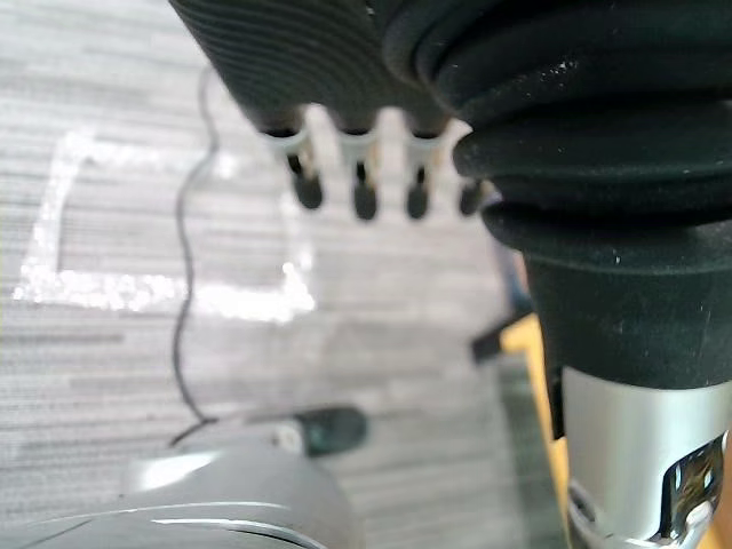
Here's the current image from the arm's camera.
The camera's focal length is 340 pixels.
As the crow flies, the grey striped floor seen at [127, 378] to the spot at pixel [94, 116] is 0.457 m.
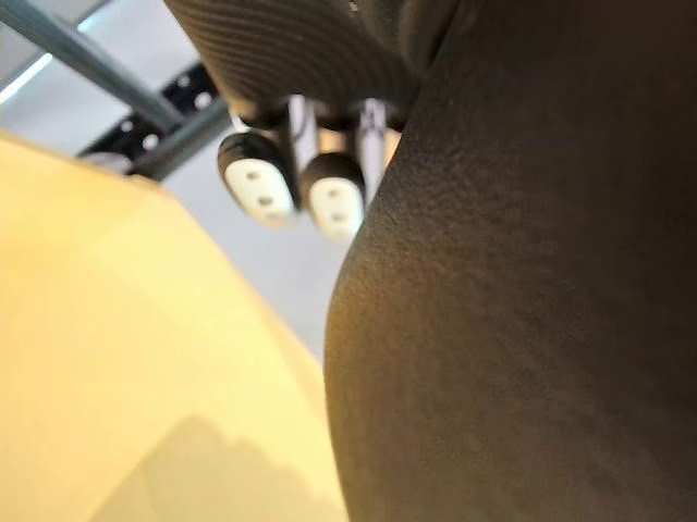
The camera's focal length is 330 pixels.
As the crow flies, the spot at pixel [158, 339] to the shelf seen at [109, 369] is 0.024 m.
